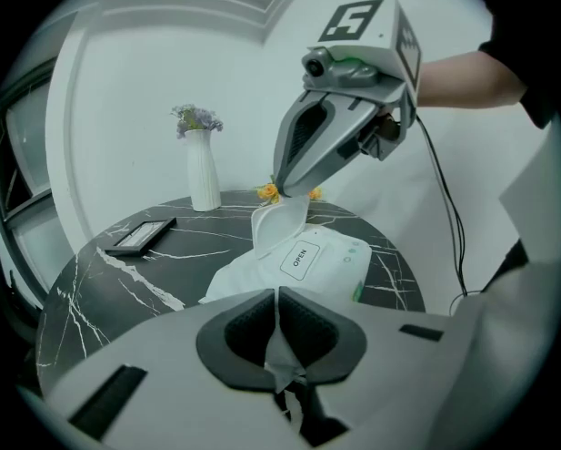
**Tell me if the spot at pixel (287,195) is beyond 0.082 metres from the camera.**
yes

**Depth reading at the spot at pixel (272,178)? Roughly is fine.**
0.47 metres or so.

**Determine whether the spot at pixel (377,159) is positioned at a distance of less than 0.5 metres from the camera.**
yes

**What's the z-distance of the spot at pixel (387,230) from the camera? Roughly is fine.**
Estimated at 0.36 metres.

